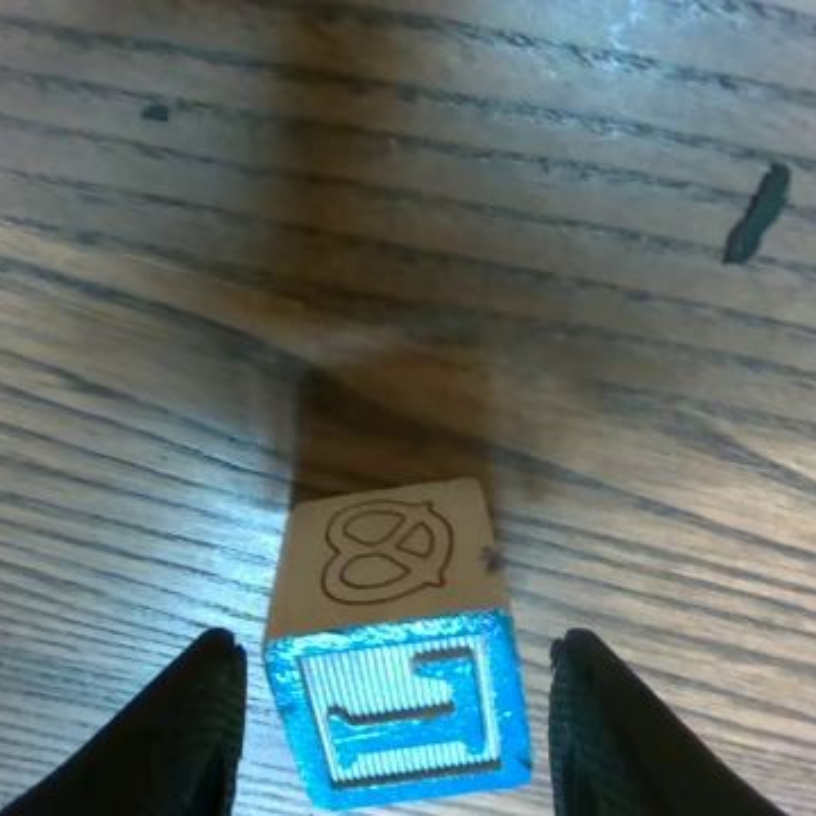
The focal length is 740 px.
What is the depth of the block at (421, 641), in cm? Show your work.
True size ≈ 3.0 cm
Edges: (265, 664), (510, 629)
Size in pixels = √((510 - 265)² + (664 - 629)²) = 247 px
Distance from the camera = focal length · true size / size in pixels = 740 · 3.0 / 247 = 9.0 cm
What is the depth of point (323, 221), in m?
0.096
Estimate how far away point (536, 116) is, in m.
0.091
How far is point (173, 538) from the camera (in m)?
0.115
